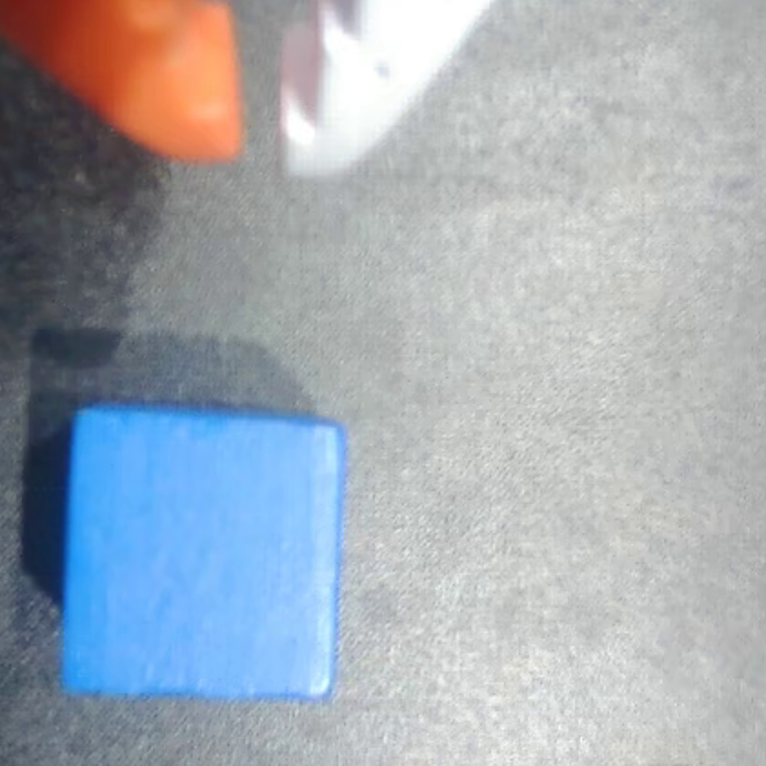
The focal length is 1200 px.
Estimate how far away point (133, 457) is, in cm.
12.7
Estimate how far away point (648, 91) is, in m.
0.169
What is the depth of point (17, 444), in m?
0.153
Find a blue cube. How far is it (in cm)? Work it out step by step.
Position in the image: (201, 552)
Edge pixels: (196, 698), (208, 407)
Apparent size = √((208 - 196)² + (698 - 407)²) = 291 px
True size ≈ 3.1 cm
Depth = focal length × true size / apparent size = 1200 × 3.1 / 291 = 12.8 cm
